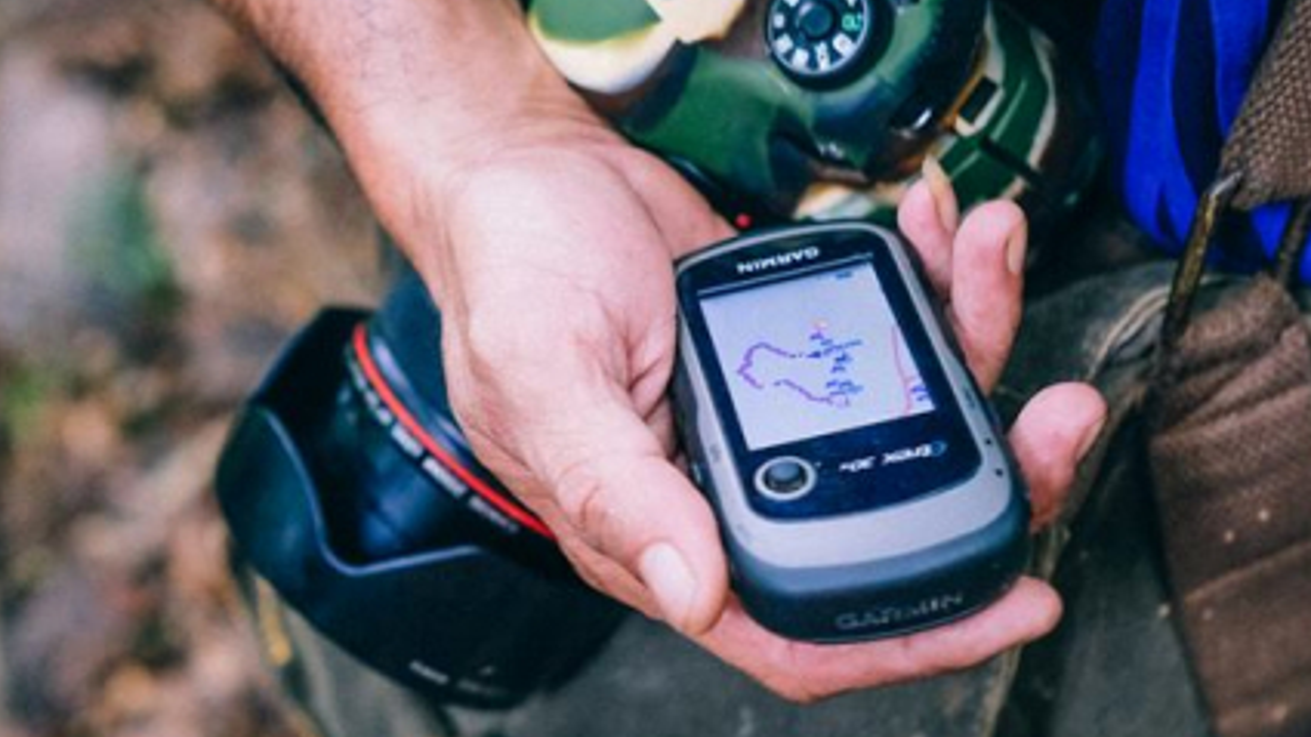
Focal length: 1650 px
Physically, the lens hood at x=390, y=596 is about four inches in length.
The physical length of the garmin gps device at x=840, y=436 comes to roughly four inches.
